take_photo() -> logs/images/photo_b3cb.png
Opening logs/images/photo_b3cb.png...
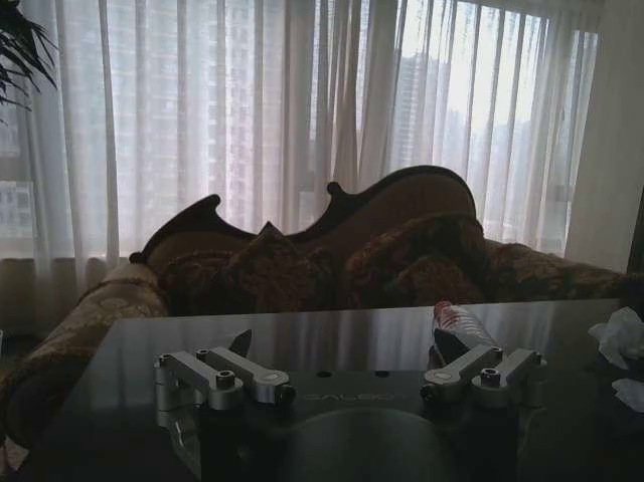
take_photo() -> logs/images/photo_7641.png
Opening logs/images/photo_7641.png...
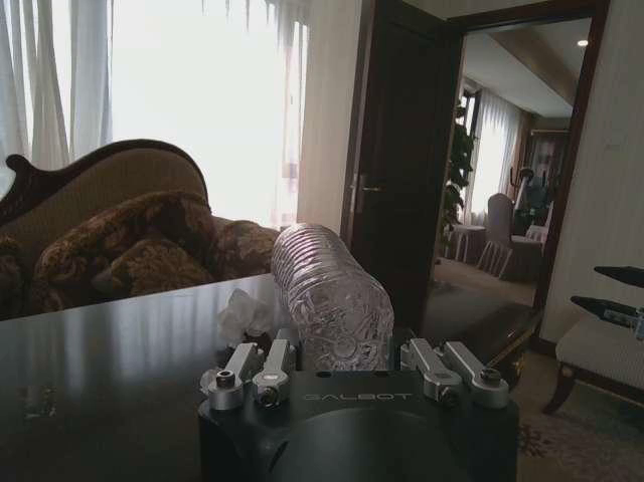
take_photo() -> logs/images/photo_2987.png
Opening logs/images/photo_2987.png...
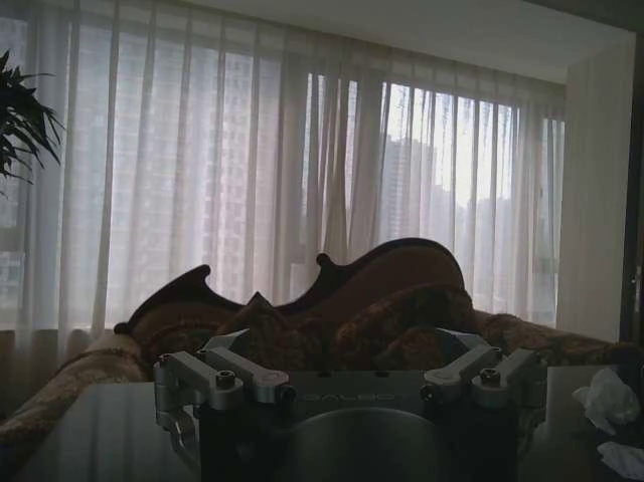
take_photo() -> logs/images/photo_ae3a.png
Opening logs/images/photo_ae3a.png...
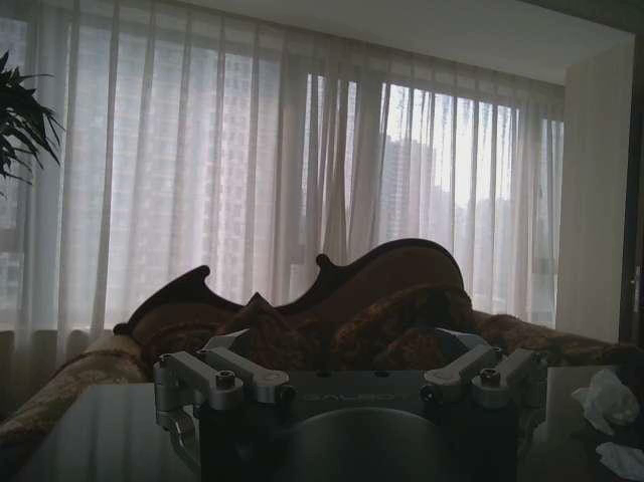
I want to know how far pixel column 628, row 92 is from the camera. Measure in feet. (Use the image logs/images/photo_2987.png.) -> 6.8
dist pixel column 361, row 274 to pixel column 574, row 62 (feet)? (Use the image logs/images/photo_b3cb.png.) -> 8.1
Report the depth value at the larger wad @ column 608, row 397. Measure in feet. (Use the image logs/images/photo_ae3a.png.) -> 1.6
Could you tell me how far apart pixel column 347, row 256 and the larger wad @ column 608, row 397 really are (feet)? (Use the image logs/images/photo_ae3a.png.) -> 6.8
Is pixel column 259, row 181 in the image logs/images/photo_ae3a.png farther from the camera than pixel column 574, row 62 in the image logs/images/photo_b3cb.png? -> no
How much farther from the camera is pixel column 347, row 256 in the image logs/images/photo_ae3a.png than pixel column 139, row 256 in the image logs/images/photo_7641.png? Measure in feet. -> 3.6
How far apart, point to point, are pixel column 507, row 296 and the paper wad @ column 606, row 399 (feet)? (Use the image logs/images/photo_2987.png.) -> 8.9
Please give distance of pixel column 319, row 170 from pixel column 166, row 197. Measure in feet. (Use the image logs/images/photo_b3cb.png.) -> 3.0
